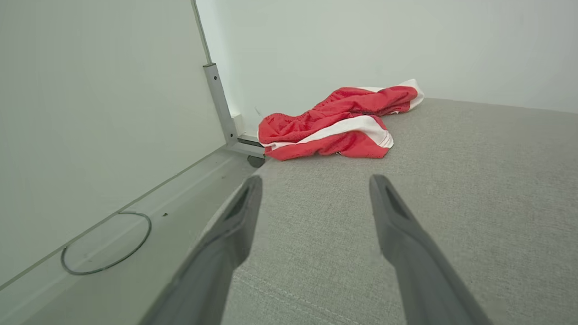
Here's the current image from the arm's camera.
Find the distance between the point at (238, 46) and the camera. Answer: approximately 954 mm
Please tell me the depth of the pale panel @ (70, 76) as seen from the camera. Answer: approximately 654 mm
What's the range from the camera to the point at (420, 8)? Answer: approximately 612 mm
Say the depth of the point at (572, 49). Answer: approximately 486 mm
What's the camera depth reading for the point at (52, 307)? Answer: approximately 683 mm
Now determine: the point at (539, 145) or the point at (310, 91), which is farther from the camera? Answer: the point at (310, 91)
